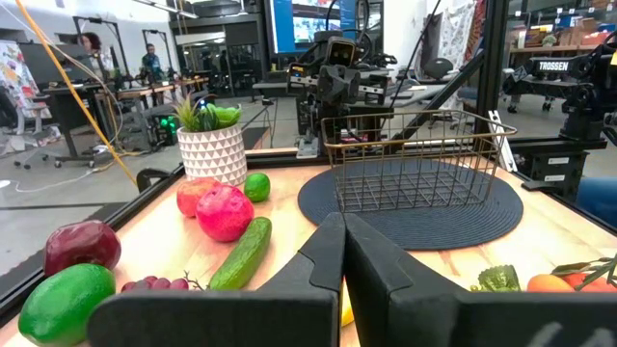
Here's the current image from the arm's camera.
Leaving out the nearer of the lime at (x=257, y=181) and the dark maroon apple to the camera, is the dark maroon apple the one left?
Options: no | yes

no

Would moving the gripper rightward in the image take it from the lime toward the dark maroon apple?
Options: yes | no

no

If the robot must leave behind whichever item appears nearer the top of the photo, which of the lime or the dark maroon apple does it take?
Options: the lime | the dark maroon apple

the dark maroon apple

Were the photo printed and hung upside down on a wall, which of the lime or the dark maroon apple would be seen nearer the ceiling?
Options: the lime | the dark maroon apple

the dark maroon apple

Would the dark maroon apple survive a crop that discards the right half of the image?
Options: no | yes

yes

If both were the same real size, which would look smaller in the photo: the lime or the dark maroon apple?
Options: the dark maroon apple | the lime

the lime

